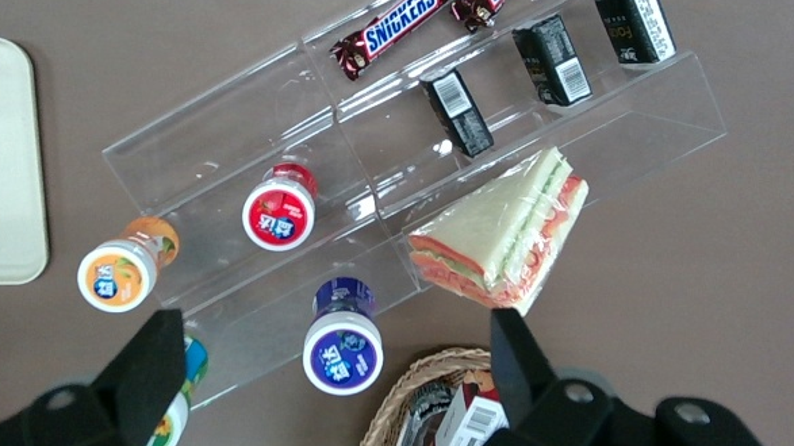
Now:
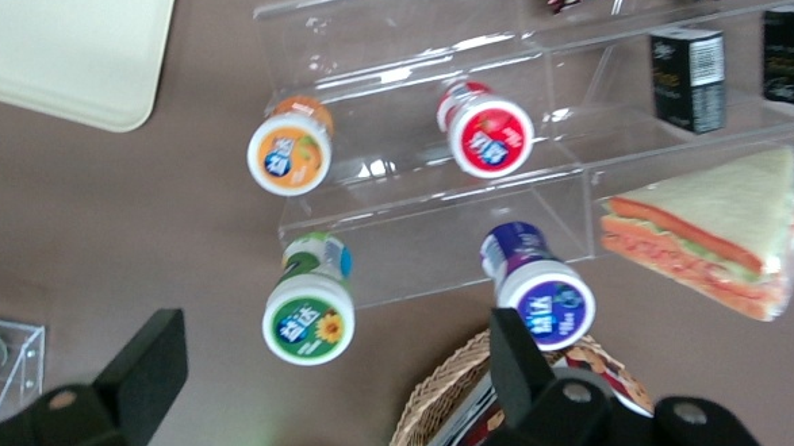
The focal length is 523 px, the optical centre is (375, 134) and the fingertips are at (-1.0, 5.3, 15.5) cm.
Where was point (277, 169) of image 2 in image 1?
[107, 292]
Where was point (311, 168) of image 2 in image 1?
[135, 283]
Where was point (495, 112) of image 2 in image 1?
[270, 194]
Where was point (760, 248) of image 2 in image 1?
[485, 257]
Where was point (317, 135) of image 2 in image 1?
[131, 255]
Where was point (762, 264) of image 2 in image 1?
[485, 271]
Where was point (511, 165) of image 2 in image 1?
[302, 234]
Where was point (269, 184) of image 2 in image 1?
[105, 306]
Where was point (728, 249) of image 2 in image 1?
[469, 263]
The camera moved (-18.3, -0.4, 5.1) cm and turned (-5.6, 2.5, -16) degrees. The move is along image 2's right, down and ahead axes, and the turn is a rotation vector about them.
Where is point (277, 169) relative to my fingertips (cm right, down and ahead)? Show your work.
Same point in image 1: (107, 292)
Lens distortion: small
Without the rotation = (107, 292) rotated by (5.6, -2.5, 16) degrees = (56, 159)
Disparity in x = 56 - 277 = -221 px
Pixels from centre = 56 - 375 = -319 px
Depth = (focal length * move right - pixels from centre * move ahead) / disparity = (523 * (-18.3) - (-319) * 5.1) / (-221) = (-9570.9 - (-1626.9)) / (-221) = -7944 / (-221) = 35.9 cm
Right of the camera = (x - centre x) * depth / focal length = (277 - 375) * 35.9 / 523 = -6.7 cm
Down from the camera = (y - centre y) * depth / focal length = (169 - 134) * 35.9 / 523 = 2.4 cm
From the fingertips = (right, down, depth) - fingertips = (-6.7, 2.4, 35.9) - (-1.0, 5.3, 15.5) = (-5.7, -2.9, 20.4) cm
Between the fingers? no
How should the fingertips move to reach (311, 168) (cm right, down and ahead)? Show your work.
Same point in image 1: (135, 283)
Lens distortion: small
Without the rotation = (135, 283) rotated by (5.6, -2.5, 16) degrees = (86, 158)
Disparity in x = 86 - 311 = -225 px
Pixels from centre = 86 - 375 = -289 px
Depth = (focal length * move right - pixels from centre * move ahead) / disparity = (523 * (-18.3) - (-289) * 5.1) / (-225) = (-9570.9 - (-1473.9)) / (-225) = -8097 / (-225) = 36.0 cm
Right of the camera = (x - centre x) * depth / focal length = (311 - 375) * 36.0 / 523 = -4.4 cm
Down from the camera = (y - centre y) * depth / focal length = (168 - 134) * 36.0 / 523 = 2.3 cm
From the fingertips = (right, down, depth) - fingertips = (-4.4, 2.3, 36.0) - (-1.0, 5.3, 15.5) = (-3.4, -3.0, 20.5) cm
Between the fingers? no
